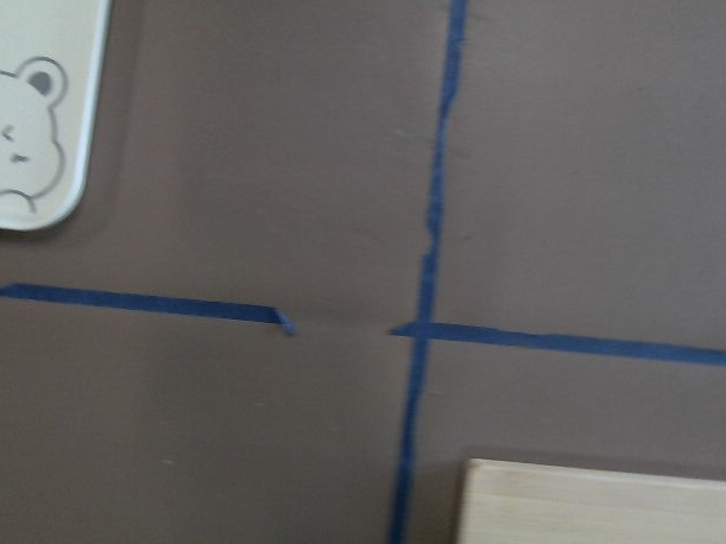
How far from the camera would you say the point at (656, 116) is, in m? Estimated at 0.337 meters.
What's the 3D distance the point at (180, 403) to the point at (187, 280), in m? ~0.076 meters
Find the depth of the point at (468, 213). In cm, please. Close to 33.9 centimeters.
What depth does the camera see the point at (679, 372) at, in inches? Roughly 13.0 inches from the viewpoint.
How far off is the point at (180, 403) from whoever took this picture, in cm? Roughly 33.9 centimeters from the viewpoint.
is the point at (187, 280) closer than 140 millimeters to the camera no
